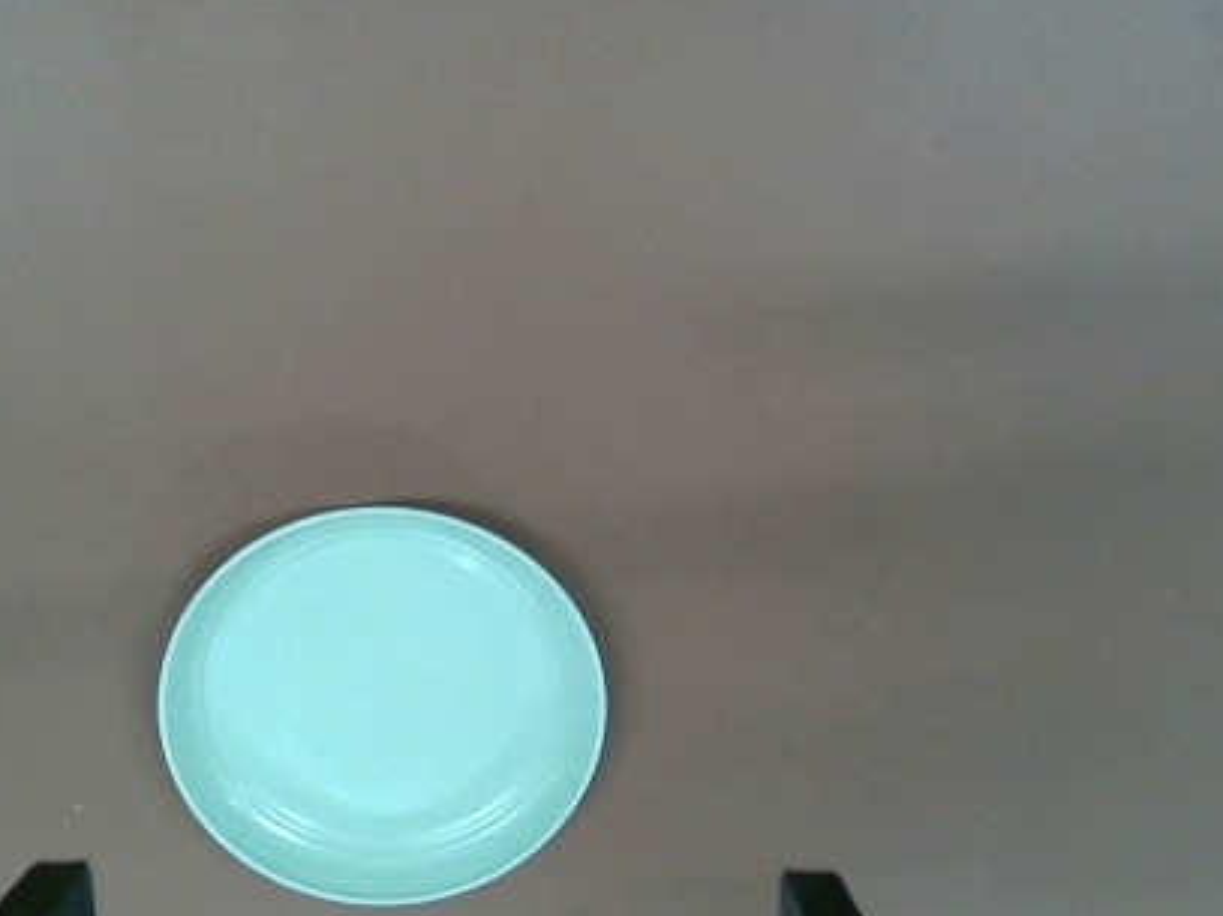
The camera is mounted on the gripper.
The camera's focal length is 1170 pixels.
[request] The green plate — how wide is it in reality?
[reply] 7.8 inches
[request] Say the depth of the green plate.
[reply] 21.2 inches
